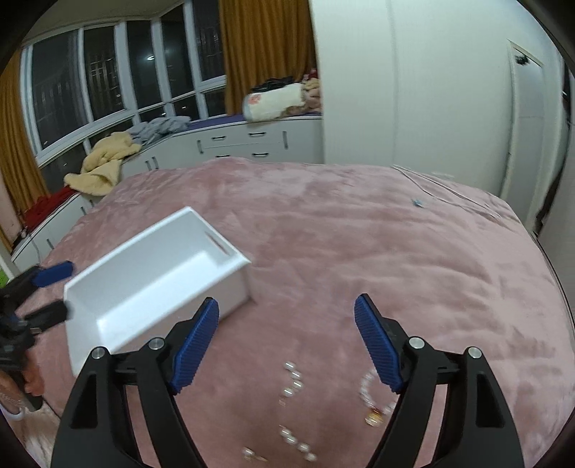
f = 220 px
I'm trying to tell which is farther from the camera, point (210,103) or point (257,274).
point (210,103)
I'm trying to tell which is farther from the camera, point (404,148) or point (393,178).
point (404,148)
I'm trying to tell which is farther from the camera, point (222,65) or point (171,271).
point (222,65)
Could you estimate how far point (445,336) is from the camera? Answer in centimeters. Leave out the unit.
23.7
